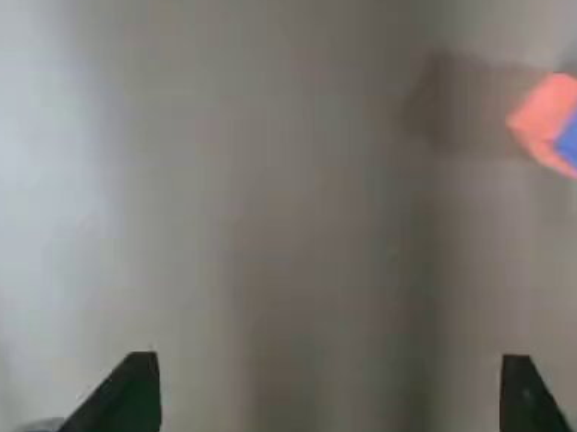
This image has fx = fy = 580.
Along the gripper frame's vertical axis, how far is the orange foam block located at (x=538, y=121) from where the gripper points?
up by 5.3cm

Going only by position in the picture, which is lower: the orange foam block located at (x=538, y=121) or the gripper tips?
the gripper tips

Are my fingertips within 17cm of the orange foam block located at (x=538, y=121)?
no

